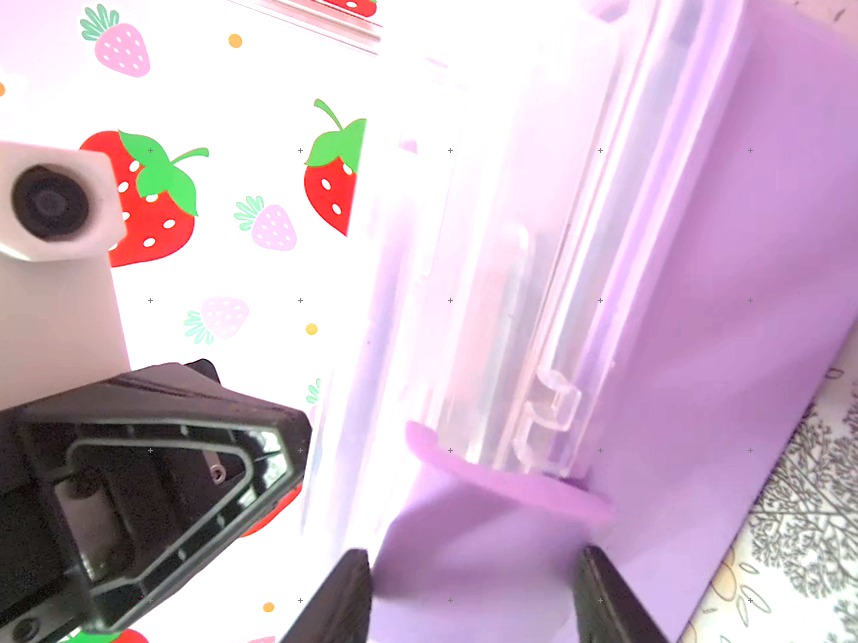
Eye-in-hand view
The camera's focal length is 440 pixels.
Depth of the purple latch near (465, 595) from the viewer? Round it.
About 10 cm

